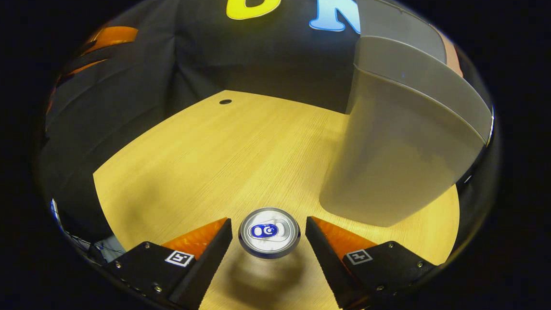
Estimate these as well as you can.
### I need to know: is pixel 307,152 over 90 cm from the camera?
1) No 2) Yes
1

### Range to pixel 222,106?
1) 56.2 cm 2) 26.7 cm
1

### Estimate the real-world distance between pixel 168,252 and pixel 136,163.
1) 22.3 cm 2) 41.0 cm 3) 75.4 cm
2

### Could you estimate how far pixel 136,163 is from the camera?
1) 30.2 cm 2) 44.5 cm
1

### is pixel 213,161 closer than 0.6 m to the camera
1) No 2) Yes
2

